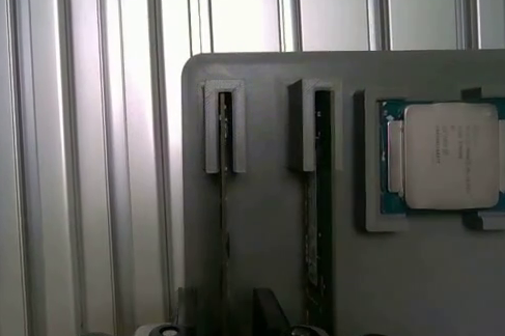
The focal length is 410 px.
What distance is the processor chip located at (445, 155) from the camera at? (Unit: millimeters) Roughly 160 mm from the viewpoint.
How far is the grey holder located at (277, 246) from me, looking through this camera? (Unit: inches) Roughly 7 in.
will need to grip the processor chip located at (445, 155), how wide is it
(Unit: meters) About 0.04 m across.
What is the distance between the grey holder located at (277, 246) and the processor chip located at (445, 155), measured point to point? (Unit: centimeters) About 8 cm apart.
